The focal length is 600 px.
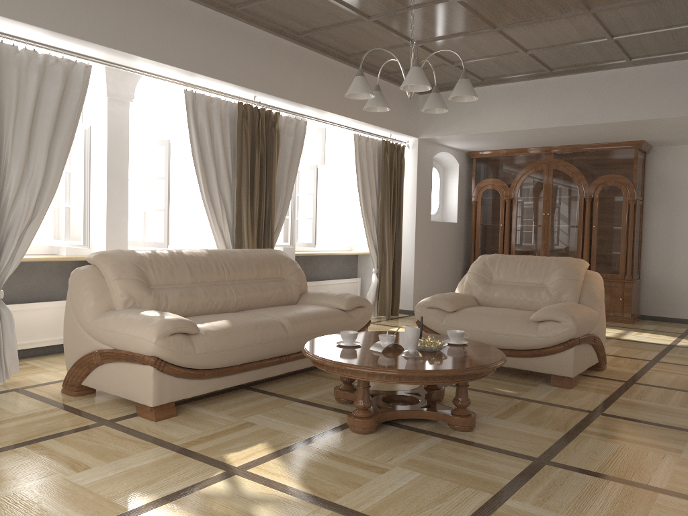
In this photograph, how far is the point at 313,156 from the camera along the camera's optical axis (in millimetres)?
7652

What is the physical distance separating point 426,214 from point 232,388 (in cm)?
465

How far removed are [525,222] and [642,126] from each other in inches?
85.6

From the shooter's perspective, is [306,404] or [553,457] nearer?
[553,457]

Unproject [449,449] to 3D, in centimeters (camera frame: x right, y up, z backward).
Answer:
(51, -94, -292)

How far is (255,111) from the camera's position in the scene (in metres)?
5.47

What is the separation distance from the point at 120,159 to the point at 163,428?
2.60 m

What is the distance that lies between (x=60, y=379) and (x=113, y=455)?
159 centimetres

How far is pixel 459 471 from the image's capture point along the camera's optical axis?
265 cm

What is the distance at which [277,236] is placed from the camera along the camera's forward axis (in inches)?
232

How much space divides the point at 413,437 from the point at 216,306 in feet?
5.79

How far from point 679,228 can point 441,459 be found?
642 cm

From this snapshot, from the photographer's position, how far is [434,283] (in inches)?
324

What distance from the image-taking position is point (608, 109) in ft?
20.8

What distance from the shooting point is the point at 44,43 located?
4.11 metres

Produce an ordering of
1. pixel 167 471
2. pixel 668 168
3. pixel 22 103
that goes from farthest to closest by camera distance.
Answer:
pixel 668 168, pixel 22 103, pixel 167 471

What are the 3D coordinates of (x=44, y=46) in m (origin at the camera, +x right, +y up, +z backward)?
(-1.97, 1.40, -3.92)

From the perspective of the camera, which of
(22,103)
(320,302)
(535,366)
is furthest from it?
(320,302)

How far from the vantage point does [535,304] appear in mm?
4791

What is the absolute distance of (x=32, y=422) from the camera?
316 cm

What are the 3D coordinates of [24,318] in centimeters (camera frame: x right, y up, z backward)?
(-245, -46, -457)

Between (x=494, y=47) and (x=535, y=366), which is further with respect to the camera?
(x=494, y=47)

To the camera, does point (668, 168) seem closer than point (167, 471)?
No
